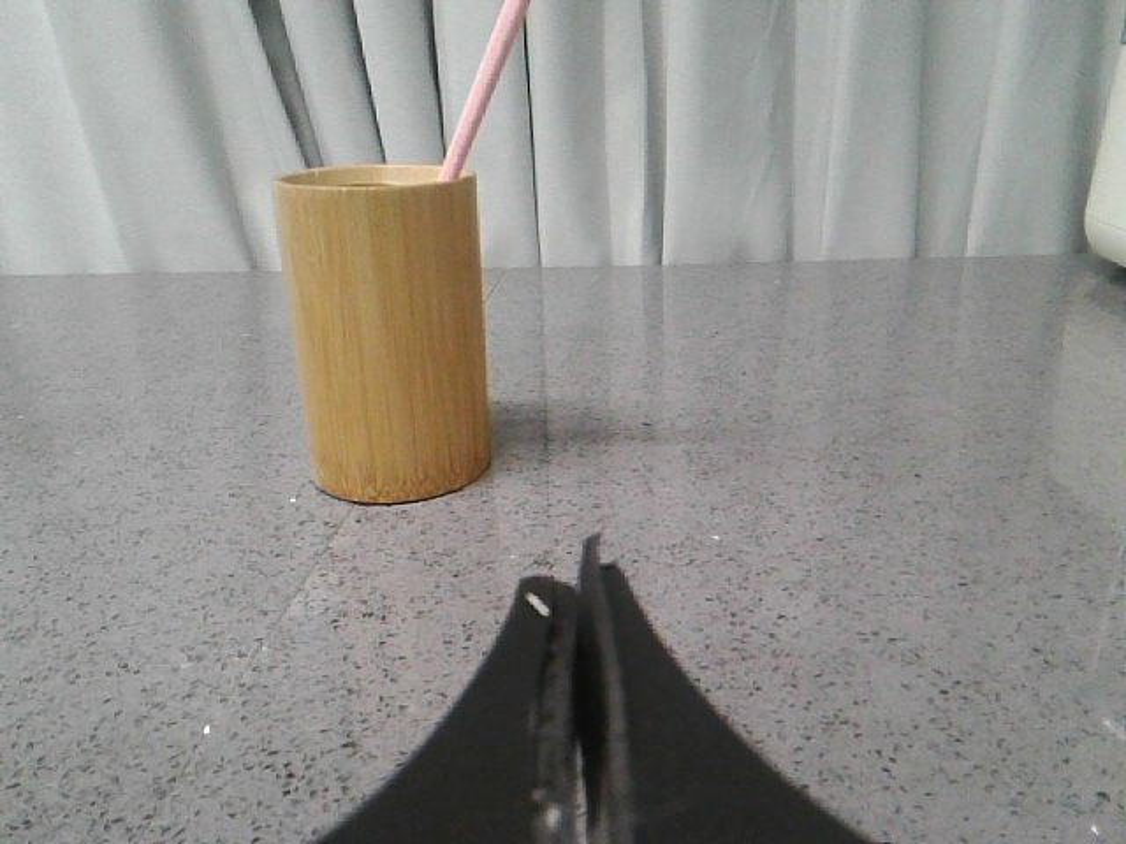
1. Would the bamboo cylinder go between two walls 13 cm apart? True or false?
true
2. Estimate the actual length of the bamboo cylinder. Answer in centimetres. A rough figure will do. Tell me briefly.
Approximately 15 cm.
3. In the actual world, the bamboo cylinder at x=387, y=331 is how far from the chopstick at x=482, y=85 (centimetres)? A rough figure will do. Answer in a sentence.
The distance is about 10 cm.
